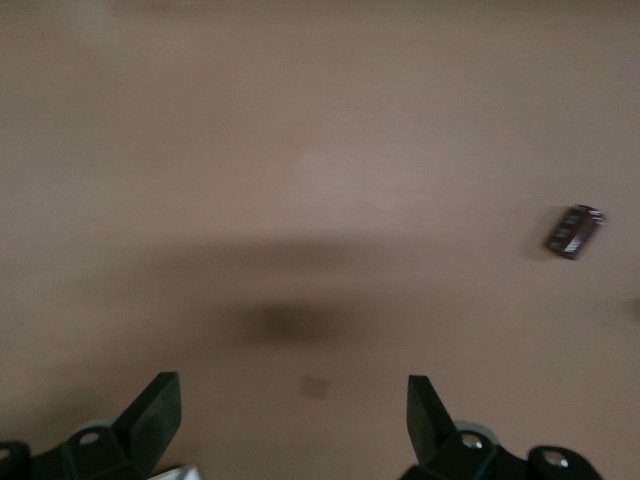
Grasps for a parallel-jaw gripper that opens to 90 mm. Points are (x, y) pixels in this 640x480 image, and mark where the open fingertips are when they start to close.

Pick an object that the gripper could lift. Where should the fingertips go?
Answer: [[560, 268], [577, 194]]

